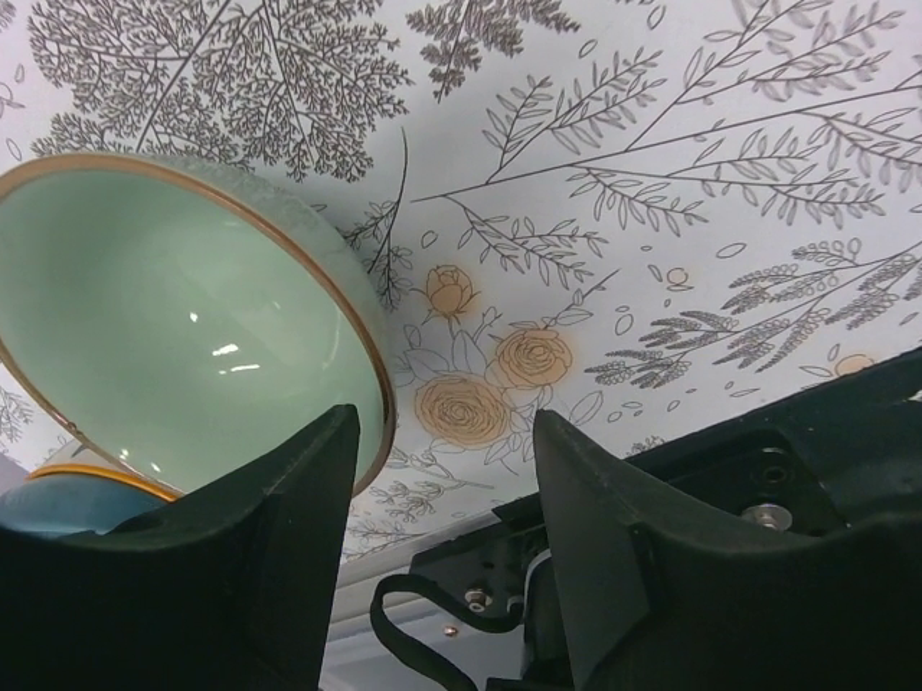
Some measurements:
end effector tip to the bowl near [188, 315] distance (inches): 4
